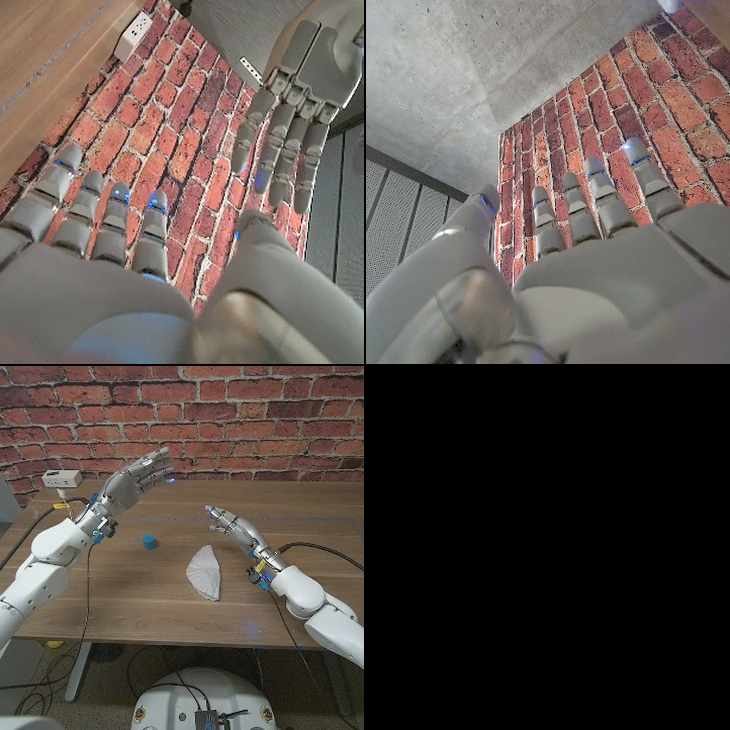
Q: Please report how much more distance separates the camera from the surface at (232, 225) than from the surface at (344, 38).
A. 14.6 inches
B. 42.9 inches
C. 30.0 inches
D. 20.9 inches
A: D
Q: Estimate the camera's range to the surface at (111, 59).
A. 30.9 inches
B. 61.0 inches
C. 237.4 inches
D. 120.3 inches
A: A
Q: In terms of distance to the camera, which is greater: the surface at (274, 21) or the surface at (28, 52)?
A. the surface at (274, 21)
B. the surface at (28, 52)
A: A
Q: Tell me how far into the scene the surface at (280, 181) sits, measured from the camera.
A. 12.2 inches
B. 29.6 inches
C. 19.0 inches
D. 7.8 inches
A: A
